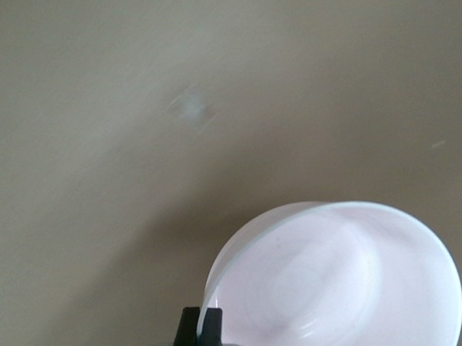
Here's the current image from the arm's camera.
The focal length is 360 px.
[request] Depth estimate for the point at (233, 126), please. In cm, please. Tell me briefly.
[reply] The depth of the point at (233, 126) is 26.9 cm.
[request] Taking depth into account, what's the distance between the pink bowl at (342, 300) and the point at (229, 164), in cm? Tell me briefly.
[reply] From the pink bowl at (342, 300) to the point at (229, 164) it is 12.2 cm.
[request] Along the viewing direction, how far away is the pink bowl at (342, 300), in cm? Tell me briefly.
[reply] The distance between the lens and the pink bowl at (342, 300) is 21.3 cm.
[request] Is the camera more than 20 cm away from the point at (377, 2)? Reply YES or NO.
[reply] YES
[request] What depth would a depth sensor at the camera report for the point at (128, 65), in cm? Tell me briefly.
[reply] The point at (128, 65) has a depth from the camera of 25.1 cm.
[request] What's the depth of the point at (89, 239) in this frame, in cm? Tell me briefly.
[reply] The point at (89, 239) appears at a camera distance of 26.3 cm.
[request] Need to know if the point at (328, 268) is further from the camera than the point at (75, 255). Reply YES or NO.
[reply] NO
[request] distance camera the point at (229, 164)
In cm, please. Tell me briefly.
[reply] The point at (229, 164) has a depth from the camera of 27.2 cm.
